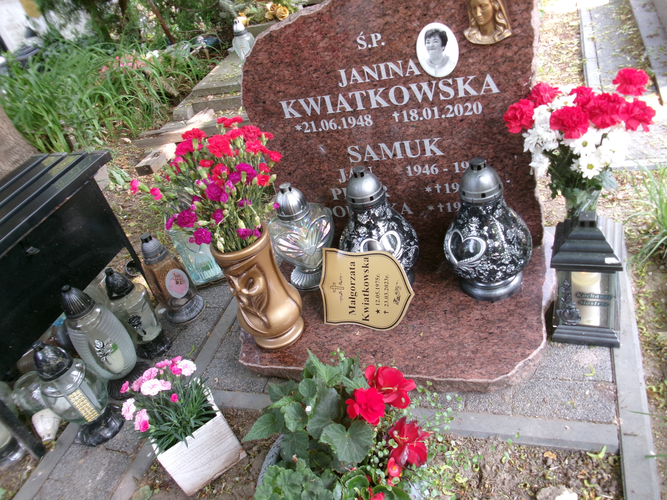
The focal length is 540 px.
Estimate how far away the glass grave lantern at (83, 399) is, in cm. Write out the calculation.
Endpoints: (32, 346), (115, 434)
Physical size ≈ 28.5 cm
Size in pixels = sqrt((115 - 32)^2 + (434 - 346)^2) = 121 px
Distance from the camera = focal length * physical size / size in pixels = 540 * 28.5 / 121 = 127.2 cm
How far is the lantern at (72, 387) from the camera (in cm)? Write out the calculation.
Endpoints: (32, 345), (114, 435)
Physical size ≈ 28.7 cm
Size in pixels = sqrt((114 - 32)^2 + (435 - 345)^2) = 122 px
Distance from the camera = focal length * physical size / size in pixels = 540 * 28.7 / 122 = 127.0 cm
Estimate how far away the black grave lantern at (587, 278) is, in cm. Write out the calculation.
Endpoints: (589, 210), (583, 345)
Physical size ≈ 29.3 cm
Size in pixels = sqrt((589 - 583)^2 + (345 - 210)^2) = 135 px
Distance from the camera = focal length * physical size / size in pixels = 540 * 29.3 / 135 = 117.2 cm
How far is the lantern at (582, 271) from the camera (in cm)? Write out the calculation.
Endpoints: (589, 211), (583, 345)
Physical size ≈ 29.2 cm
Size in pixels = sqrt((589 - 583)^2 + (345 - 211)^2) = 134 px
Distance from the camera = focal length * physical size / size in pixels = 540 * 29.2 / 134 = 117.7 cm
